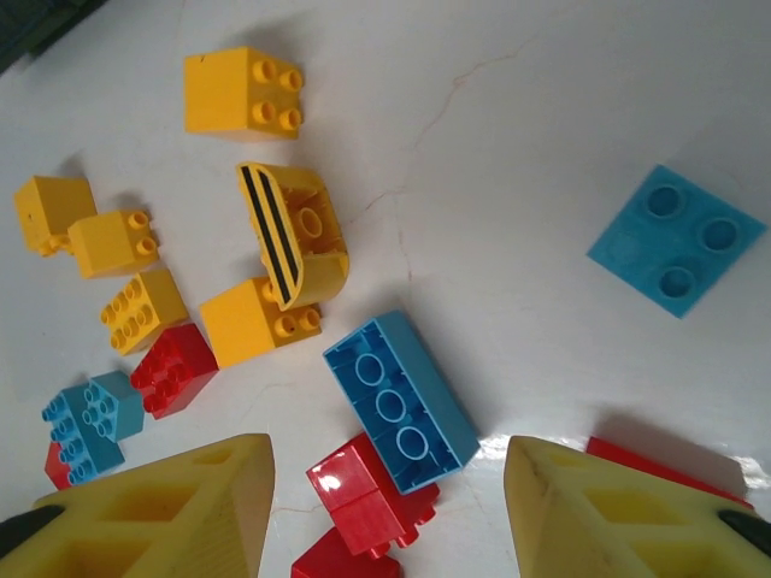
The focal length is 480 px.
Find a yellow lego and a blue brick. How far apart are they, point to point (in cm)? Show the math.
Yellow lego: pixel (242, 90), depth ≈ 18.8 cm
Blue brick: pixel (418, 430), depth ≈ 17.6 cm
Offset across the image ≈ 14.9 cm
Depth offset = 18.8 − 17.6 = 1.2 cm
Distance = √(offset across the image² + depth offset²) = √(14.9² + 1.2²) = 14.9 cm
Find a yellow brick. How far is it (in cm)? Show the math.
Position in the image: (245, 324)
Edge pixels: (247, 280), (272, 348)
Apparent size = √((272 − 247)² + (348 − 280)²) = 72 px
Physical size ≈ 3.1 cm
Distance = focal length × physical size ÷ apparent size = 480 × 3.1 ÷ 72 = 20.7 cm
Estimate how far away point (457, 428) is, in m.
0.177
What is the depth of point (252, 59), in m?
0.187
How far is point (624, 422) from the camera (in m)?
0.160
